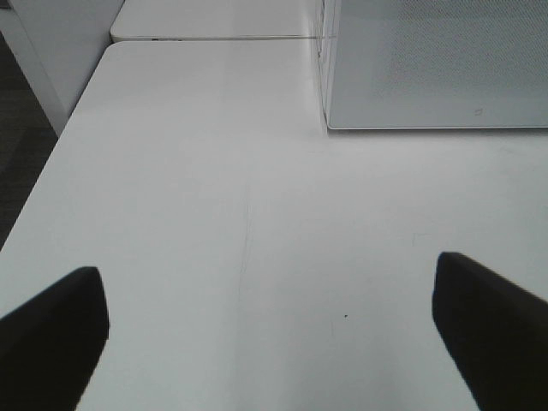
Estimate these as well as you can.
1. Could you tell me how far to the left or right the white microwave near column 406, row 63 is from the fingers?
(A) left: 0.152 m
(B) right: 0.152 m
B
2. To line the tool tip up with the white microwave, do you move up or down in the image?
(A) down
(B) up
B
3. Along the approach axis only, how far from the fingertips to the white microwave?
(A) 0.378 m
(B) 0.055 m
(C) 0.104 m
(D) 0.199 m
A
